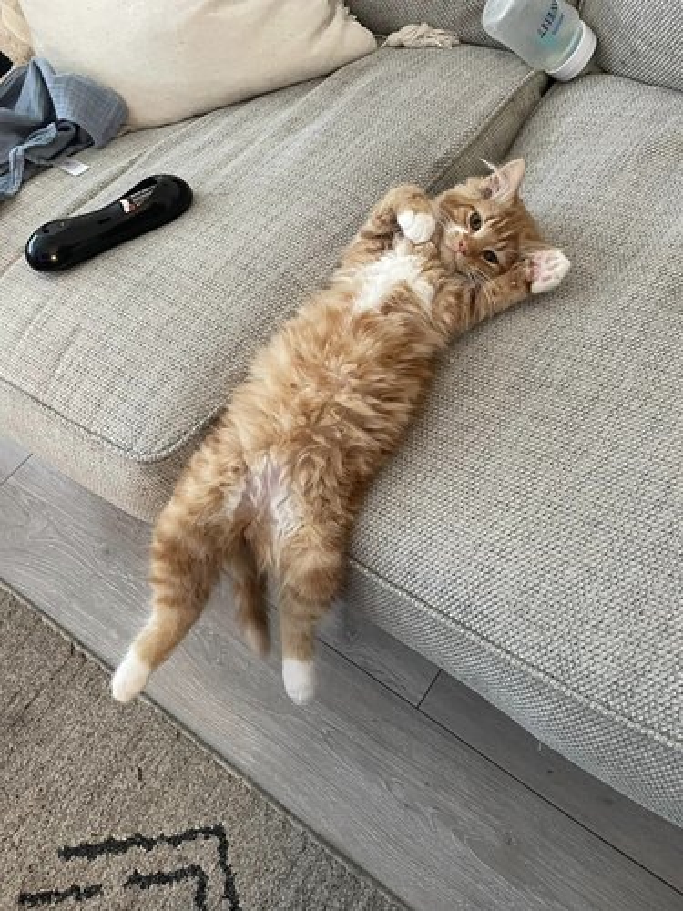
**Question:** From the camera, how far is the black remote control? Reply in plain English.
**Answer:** Roughly 0.939 meters from the viewpoint.

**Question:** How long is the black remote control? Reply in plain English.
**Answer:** It measures roughly 0.155 meters.

